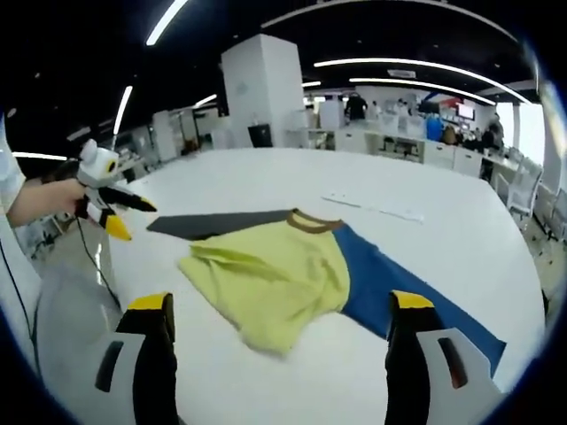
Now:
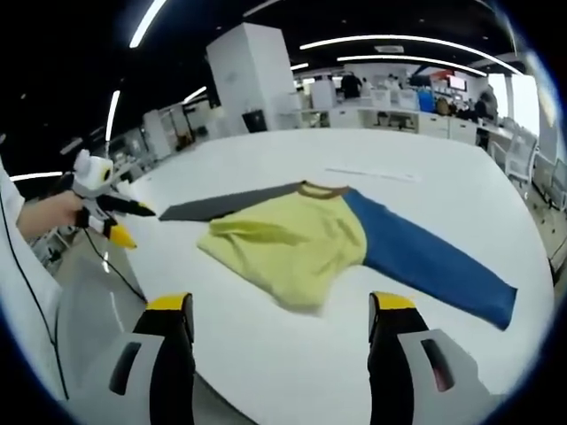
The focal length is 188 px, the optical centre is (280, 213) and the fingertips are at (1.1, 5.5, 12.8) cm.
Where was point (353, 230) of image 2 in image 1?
[337, 273]
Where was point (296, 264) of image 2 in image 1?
[270, 303]
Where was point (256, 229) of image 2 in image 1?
[235, 259]
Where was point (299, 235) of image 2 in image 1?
[278, 271]
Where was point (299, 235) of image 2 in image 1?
[279, 271]
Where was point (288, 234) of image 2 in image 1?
[267, 269]
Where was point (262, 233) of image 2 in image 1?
[240, 264]
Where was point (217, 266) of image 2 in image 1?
[192, 291]
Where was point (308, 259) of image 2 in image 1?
[283, 300]
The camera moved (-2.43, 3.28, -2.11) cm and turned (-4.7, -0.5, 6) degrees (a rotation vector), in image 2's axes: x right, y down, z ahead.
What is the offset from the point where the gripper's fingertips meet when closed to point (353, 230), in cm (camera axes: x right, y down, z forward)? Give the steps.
In image 1: (337, 273)
Lens distortion: too large to triangulate
Depth ≈ 30.7 cm
Right of the camera ≈ 12.6 cm
Down from the camera ≈ 3.0 cm
Offset = (right, down, depth) - fingertips = (12.6, 3.0, 30.7) - (1.1, 5.5, 12.8) = (11.5, -2.5, 17.9) cm
Between the fingers? no
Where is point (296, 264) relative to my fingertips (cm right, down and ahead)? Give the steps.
In image 1: (270, 303)
Lens distortion: too large to triangulate
Depth ≈ 28.4 cm
Right of the camera ≈ 2.5 cm
Down from the camera ≈ 7.9 cm
Offset = (right, down, depth) - fingertips = (2.5, 7.9, 28.4) - (1.1, 5.5, 12.8) = (1.4, 2.4, 15.6) cm
Between the fingers? no
